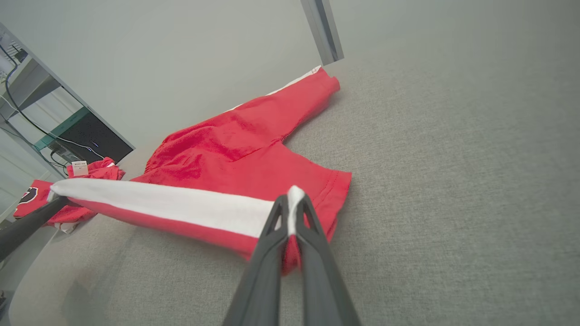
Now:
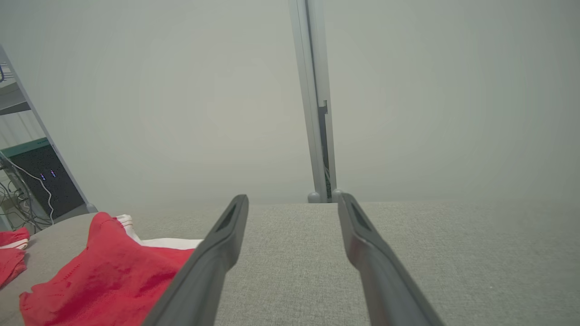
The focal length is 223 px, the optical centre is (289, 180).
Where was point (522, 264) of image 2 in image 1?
[469, 54]
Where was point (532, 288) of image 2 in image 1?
[471, 63]
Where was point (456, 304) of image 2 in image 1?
[412, 87]
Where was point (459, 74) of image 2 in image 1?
out of view
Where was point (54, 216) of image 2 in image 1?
hidden
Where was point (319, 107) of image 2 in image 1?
out of view
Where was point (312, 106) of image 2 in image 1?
out of view
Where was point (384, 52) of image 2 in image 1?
out of view
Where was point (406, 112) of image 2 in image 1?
out of view
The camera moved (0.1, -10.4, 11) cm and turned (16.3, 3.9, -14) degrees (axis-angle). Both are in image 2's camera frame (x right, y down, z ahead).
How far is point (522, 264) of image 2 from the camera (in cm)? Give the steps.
Same point in image 1: (469, 54)
Lens distortion: too large to triangulate
Depth ≈ 21.2 cm
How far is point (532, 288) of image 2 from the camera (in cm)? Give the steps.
Same point in image 1: (471, 63)
Lens distortion: too large to triangulate
Depth ≈ 18.8 cm
